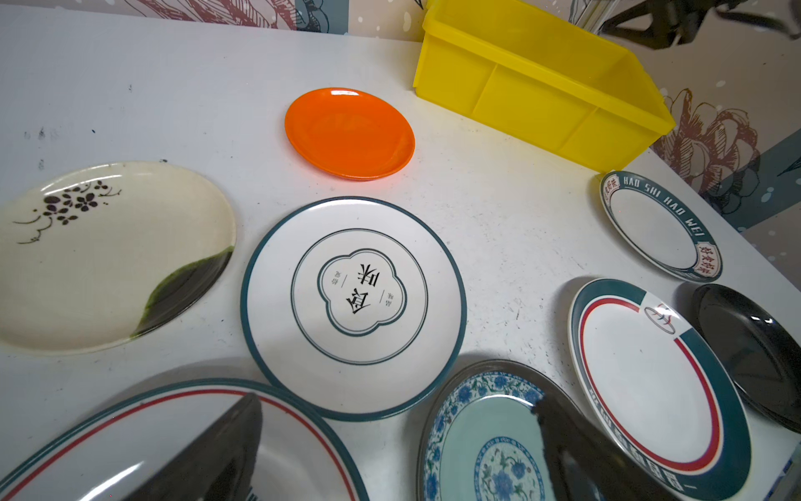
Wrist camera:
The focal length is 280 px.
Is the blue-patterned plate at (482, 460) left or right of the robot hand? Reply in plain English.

I'm going with right.

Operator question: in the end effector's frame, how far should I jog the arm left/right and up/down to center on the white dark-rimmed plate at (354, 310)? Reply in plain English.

Move the gripper 1.4 inches to the left and 2.5 inches down.

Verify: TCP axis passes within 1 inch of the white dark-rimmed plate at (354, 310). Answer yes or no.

No

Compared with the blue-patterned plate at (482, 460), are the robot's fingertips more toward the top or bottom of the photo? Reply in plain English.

The robot's fingertips are closer to the top edge than the blue-patterned plate at (482, 460).

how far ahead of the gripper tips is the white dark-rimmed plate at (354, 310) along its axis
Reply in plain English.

4.9 inches ahead.

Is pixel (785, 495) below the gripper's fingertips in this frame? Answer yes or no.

Yes.

